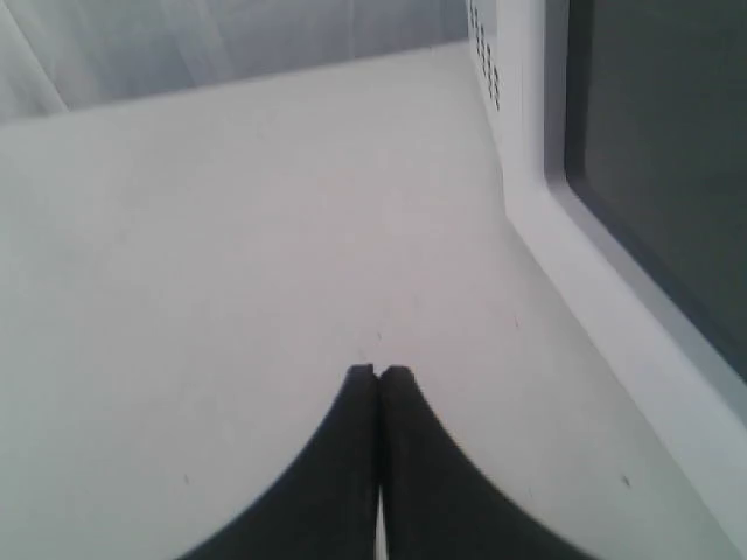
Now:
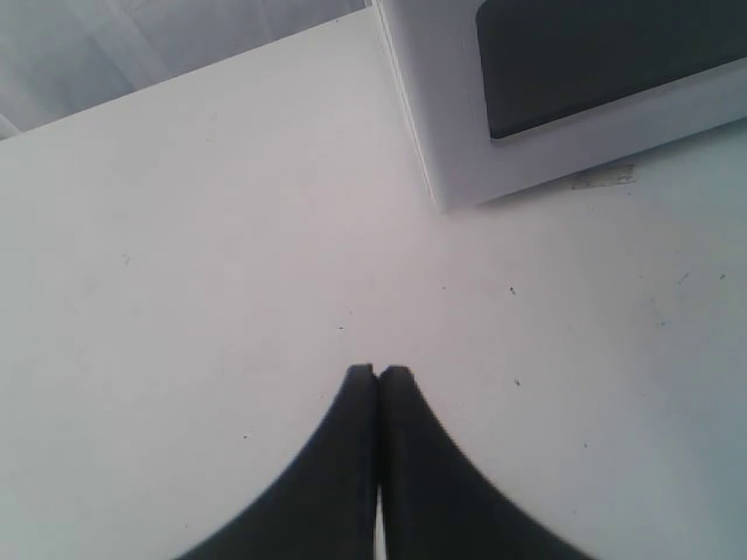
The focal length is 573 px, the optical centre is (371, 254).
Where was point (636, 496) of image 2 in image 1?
out of view
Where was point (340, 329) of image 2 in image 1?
[354, 343]
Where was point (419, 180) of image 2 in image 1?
[498, 195]
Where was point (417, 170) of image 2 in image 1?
[496, 186]
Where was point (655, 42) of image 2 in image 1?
out of view
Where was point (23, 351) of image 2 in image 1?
out of view
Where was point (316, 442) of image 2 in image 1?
on the gripper
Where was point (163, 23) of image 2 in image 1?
[247, 26]
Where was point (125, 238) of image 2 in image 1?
[128, 209]
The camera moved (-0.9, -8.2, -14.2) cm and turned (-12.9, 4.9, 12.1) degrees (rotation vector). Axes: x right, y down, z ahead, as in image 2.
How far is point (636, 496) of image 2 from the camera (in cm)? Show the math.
In image 1: out of view, so can't triangulate
Estimated depth ≈ 35.4 cm
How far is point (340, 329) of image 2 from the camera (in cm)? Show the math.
In image 1: (354, 343)
Lens distortion: small
With the camera's turn undone = (354, 343) rotated by (12.9, -4.9, -12.1) degrees = (311, 221)
Parallax in y = 221 - 329 = -108 px
Pixels from centre = 221 - 254 = -33 px
Depth = (focal length · move down - pixels from centre · move ahead) / parallax = (573 · (-8.2) - (-33) · (-14.2)) / (-108) = (-4698.6 - 468.6) / (-108) = -5167.2 / (-108) = 47.8 cm
